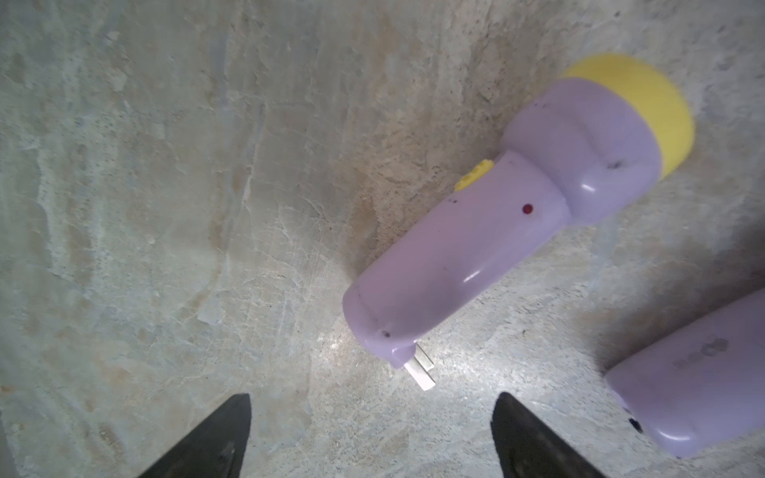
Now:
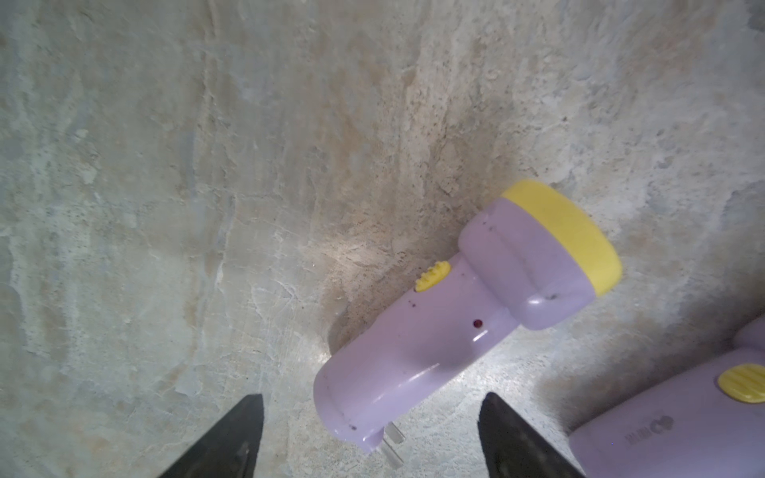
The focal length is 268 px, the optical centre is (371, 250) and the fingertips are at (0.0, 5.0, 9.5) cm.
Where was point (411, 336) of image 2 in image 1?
[454, 232]
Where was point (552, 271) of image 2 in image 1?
[617, 134]
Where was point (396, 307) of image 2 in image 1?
[435, 209]
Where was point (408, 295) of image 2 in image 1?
[447, 197]
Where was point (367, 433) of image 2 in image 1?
[398, 345]
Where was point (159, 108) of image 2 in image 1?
[192, 7]
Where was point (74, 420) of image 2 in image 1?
[96, 349]
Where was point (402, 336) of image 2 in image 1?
[444, 232]
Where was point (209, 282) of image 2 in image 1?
[236, 199]
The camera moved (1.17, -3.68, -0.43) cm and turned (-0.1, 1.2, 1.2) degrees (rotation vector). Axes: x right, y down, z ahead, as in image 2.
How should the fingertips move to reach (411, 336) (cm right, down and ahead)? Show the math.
Match in image 1: (454, 232)
Lens distortion: small
Corrected for the turn = (454, 232) rotated by (0.1, -1.2, -1.2) degrees = (448, 230)
Parallax in y = 230 - 336 = -106 px
Pixels from centre = 230 - 250 = -20 px
Depth = (focal length · move down - pixels from centre · move ahead) / parallax = (268 · (-3.68) - (-20) · (-0.43)) / (-106) = (-986.24 - 8.6) / (-106) = -994.84 / (-106) = 9.4 cm
Right of the camera ≈ 1.4 cm
Down from the camera ≈ 2.8 cm
From the fingertips = (right, down, depth) - fingertips = (1.4, 2.8, 9.4) - (0.0, 5.0, 9.5) = (1.4, -2.2, -0.1) cm
Is that point where the fingertips would close? no
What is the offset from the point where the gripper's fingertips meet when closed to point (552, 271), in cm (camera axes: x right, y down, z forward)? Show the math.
Match in image 1: (617, 134)
Lens distortion: small
Corrected for the turn = (617, 134) rotated by (0.1, -1.2, -1.2) degrees = (605, 131)
Parallax in y = 131 - 271 = -140 px
Pixels from centre = 131 - 250 = -119 px
Depth = (focal length · move down - pixels from centre · move ahead) / parallax = (268 · (-3.68) - (-119) · (-0.43)) / (-140) = (-986.24 - 51.17) / (-140) = -1037.41 / (-140) = 7.4 cm
Right of the camera = (x - centre x) · depth / focal length = (552 - 371) · 7.4 / 268 = 5.0 cm
Down from the camera = (y - centre y) · depth / focal length = (271 - 250) · 7.4 / 268 = 0.6 cm
From the fingertips = (right, down, depth) - fingertips = (5.0, 0.6, 7.4) - (0.0, 5.0, 9.5) = (5.0, -4.4, -2.1) cm
Is that point where the fingertips would close? no
